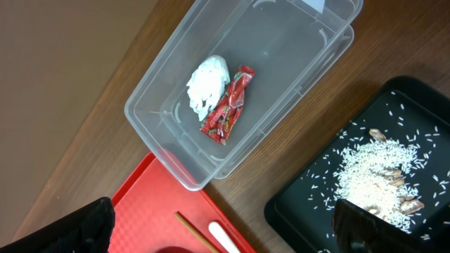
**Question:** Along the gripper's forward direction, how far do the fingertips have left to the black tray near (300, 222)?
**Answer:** Approximately 189 mm.

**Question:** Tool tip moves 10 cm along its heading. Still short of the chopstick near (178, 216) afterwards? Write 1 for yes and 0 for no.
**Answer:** 1

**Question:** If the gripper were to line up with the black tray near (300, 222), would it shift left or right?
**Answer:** Right, as far as I can tell.

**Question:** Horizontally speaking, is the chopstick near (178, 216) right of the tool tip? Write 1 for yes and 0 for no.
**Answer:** 0

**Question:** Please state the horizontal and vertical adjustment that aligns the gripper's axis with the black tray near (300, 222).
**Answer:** Move the gripper 120 mm right and 213 mm down.

